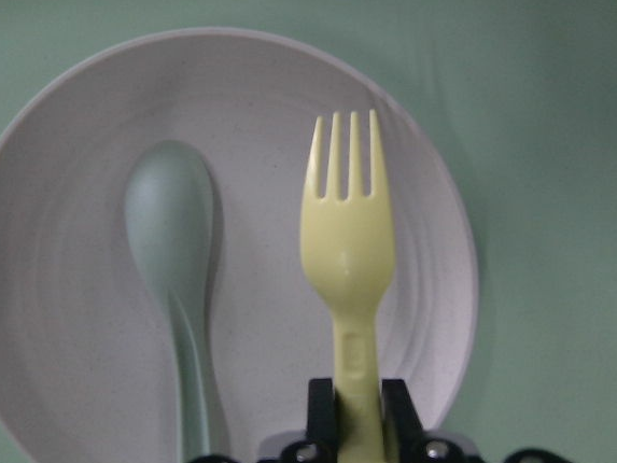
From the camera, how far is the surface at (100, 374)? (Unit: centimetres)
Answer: 22.1
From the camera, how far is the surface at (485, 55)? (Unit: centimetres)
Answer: 20.2
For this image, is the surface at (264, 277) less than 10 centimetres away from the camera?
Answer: No
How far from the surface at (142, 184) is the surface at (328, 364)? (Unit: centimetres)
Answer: 10.8
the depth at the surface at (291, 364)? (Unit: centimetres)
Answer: 21.8
